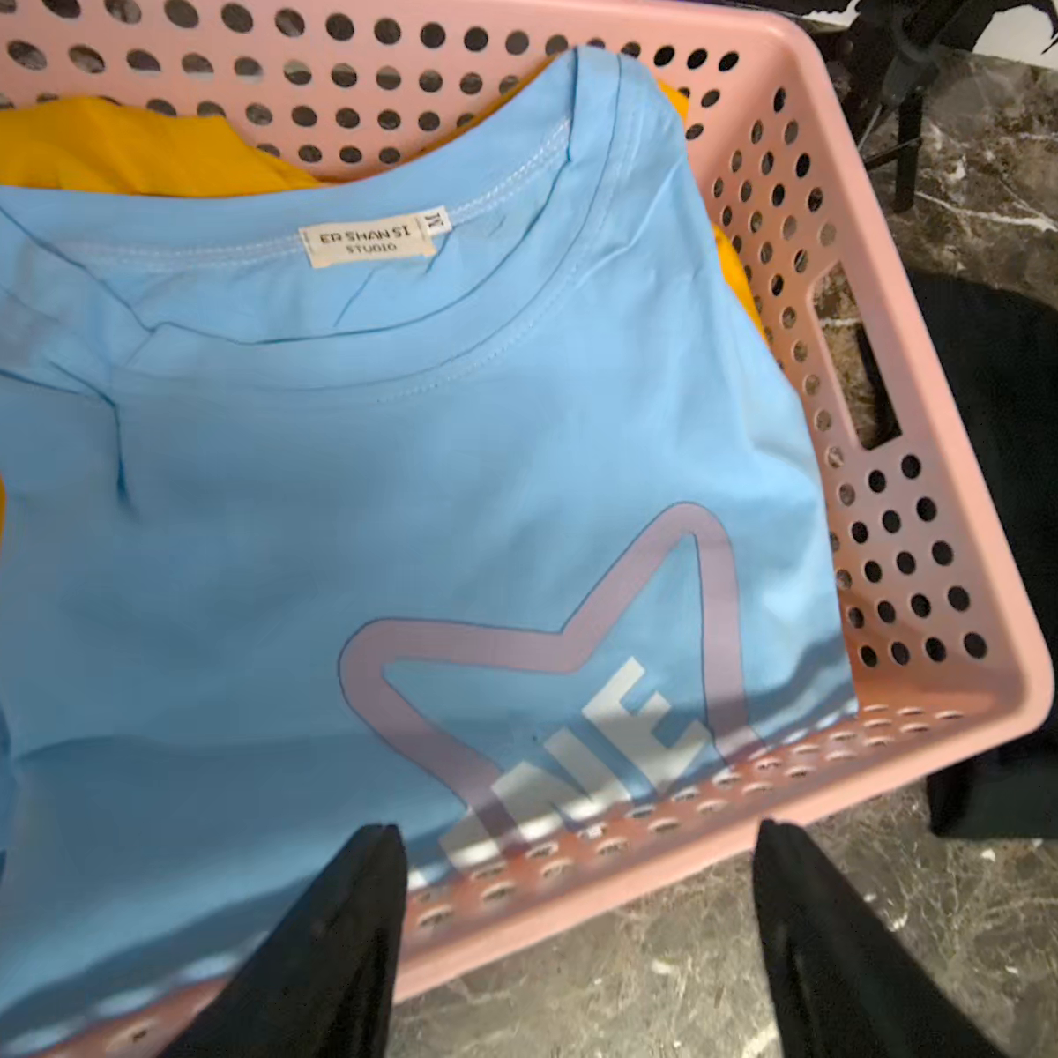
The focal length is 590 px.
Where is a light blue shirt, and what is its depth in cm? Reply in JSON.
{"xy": [419, 567], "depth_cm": 18.8}
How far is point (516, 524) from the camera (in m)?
0.20
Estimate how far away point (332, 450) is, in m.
0.19
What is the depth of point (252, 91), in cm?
19.7
